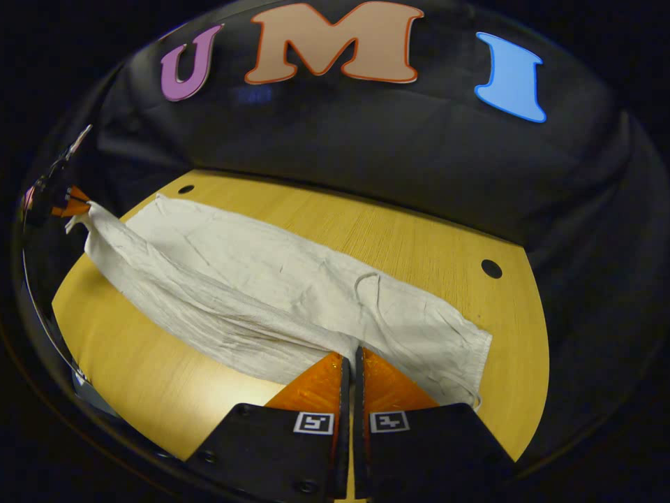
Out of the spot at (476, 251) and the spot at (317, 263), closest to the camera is the spot at (317, 263).
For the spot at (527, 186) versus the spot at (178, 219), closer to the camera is the spot at (527, 186).
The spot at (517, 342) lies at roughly 24.9 cm from the camera.
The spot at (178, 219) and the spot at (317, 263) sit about 32.2 cm from each other.
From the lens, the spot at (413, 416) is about 5.8 cm away.
